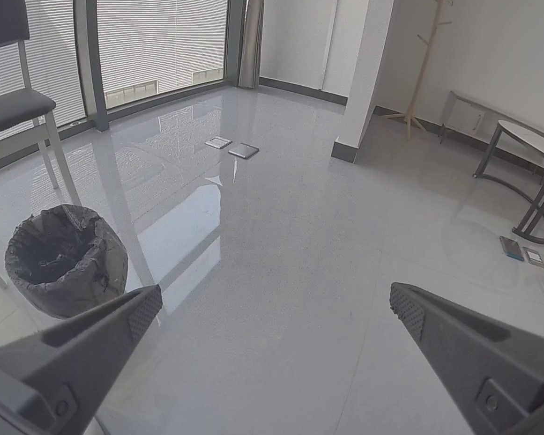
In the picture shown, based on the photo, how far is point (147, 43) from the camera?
4.259ft

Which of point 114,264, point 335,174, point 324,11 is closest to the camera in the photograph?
point 114,264

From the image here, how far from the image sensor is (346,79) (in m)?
2.006

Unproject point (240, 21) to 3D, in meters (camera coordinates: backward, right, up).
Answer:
(-1.788, -0.303, 1.806)

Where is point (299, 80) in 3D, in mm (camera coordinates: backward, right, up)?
(-2197, 286, 1383)

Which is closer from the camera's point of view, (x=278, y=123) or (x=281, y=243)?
(x=281, y=243)

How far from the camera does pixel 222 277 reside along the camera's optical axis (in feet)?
2.239

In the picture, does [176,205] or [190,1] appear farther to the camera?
[190,1]

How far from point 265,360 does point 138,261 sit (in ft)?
1.453

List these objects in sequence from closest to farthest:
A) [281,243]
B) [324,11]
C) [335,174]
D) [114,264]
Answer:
[114,264] → [281,243] → [335,174] → [324,11]

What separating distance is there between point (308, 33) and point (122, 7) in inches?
65.15

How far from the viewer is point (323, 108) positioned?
6.485 feet

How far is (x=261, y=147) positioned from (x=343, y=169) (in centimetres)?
45.5

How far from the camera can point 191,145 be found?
1.205 m

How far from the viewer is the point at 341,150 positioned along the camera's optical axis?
126.1 centimetres

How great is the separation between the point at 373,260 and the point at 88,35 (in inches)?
66.12

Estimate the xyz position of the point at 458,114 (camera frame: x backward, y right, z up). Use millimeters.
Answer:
(-1542, 1529, 769)

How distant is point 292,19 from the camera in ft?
6.044

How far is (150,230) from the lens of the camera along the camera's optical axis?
0.762 metres

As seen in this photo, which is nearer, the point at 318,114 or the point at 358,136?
the point at 358,136

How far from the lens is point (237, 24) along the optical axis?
5.954 feet

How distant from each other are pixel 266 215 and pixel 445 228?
2.558 feet

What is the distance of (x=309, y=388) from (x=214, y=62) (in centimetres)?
245.3
